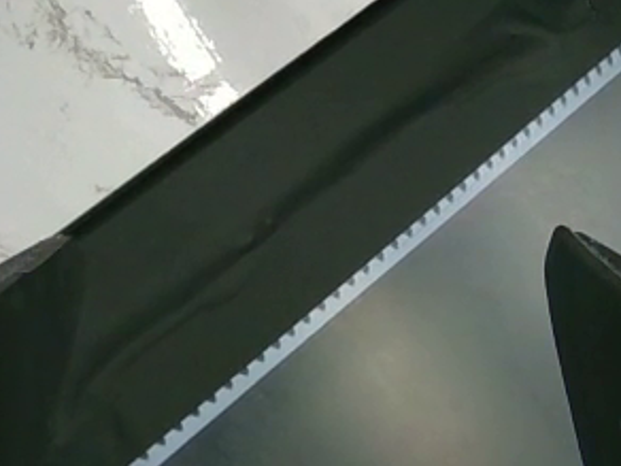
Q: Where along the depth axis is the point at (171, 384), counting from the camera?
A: Estimated at 0.434m.
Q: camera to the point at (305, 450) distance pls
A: Estimated at 0.490m.
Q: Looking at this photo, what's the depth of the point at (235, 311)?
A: Depth: 0.439m.
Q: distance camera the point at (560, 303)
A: The camera is 0.141m from the point at (560, 303).
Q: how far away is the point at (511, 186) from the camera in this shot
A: Approximately 0.507m.
